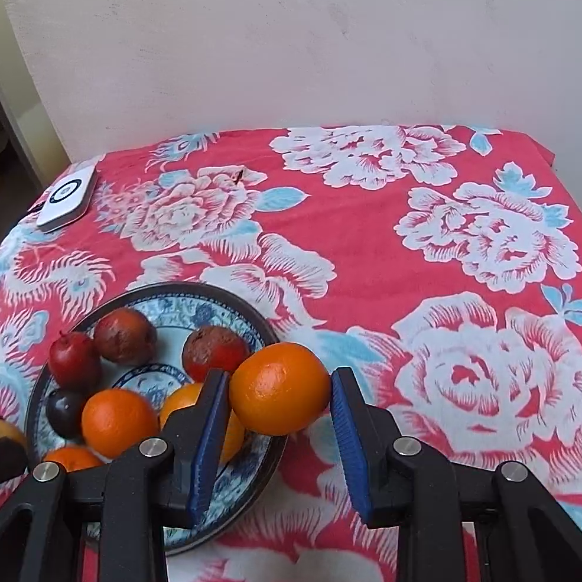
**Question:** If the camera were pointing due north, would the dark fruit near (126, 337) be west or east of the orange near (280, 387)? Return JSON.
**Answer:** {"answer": "west"}

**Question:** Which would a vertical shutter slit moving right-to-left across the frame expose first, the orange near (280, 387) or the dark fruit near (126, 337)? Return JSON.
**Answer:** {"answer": "the orange"}

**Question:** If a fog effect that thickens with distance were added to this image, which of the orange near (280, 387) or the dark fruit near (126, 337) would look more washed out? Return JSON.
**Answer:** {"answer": "the dark fruit"}

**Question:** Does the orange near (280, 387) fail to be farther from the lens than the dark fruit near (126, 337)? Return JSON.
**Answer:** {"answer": "yes"}

